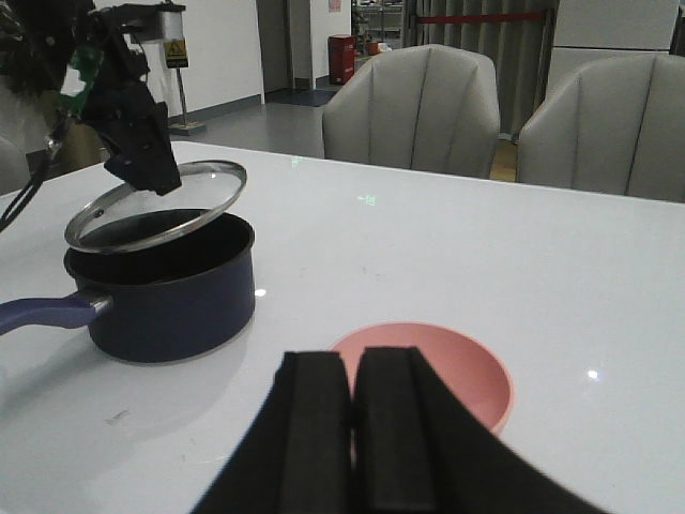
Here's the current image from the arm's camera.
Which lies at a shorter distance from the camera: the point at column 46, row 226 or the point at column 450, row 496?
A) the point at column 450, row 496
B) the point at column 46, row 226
A) the point at column 450, row 496
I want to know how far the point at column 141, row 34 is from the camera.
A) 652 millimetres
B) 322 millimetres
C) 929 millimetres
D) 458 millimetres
D) 458 millimetres
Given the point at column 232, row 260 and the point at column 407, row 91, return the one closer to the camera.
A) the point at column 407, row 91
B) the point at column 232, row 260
B) the point at column 232, row 260
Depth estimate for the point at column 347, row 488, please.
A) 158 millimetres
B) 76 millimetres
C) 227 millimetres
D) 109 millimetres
B) 76 millimetres
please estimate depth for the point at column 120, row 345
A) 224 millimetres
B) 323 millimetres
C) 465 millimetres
C) 465 millimetres
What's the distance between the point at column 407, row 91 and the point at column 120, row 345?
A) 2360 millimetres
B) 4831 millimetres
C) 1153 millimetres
C) 1153 millimetres
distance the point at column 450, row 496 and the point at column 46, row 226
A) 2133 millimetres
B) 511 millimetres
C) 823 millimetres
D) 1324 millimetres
C) 823 millimetres
